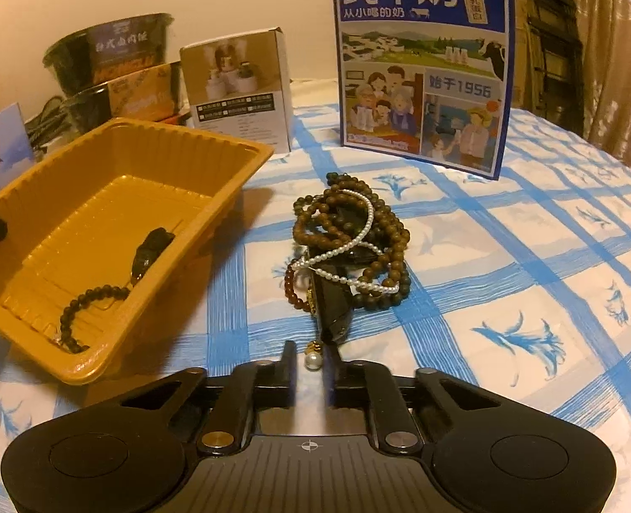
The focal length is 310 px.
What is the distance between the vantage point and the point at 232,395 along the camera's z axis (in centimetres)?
7.2

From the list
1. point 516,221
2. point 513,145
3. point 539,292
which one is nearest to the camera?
point 539,292

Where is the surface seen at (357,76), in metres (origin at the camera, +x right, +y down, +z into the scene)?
(0.056, -0.239, 0.364)

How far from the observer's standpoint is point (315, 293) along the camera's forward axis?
0.586ft

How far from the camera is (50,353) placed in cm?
9.7

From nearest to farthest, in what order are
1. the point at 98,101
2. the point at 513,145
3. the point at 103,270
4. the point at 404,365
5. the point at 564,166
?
the point at 404,365, the point at 103,270, the point at 98,101, the point at 564,166, the point at 513,145

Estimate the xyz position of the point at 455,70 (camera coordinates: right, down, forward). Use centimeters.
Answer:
(16.3, -21.9, 29.2)

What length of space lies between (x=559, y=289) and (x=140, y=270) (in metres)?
0.301

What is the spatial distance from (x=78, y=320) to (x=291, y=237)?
18.3cm

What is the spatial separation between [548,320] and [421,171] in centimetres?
23.7

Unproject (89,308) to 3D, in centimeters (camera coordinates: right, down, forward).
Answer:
(-16.7, 3.6, 18.5)

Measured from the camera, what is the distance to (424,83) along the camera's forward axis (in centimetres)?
32.4

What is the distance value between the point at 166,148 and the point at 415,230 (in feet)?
0.879

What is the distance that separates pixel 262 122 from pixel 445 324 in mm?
353

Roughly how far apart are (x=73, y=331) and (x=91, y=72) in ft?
1.121

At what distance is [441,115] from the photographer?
335mm

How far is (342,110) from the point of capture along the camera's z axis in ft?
1.328

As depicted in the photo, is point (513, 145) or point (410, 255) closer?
point (410, 255)

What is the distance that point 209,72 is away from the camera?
351mm

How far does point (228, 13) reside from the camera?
33.95 inches

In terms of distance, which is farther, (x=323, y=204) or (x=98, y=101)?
(x=98, y=101)

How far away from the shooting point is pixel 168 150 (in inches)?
11.84
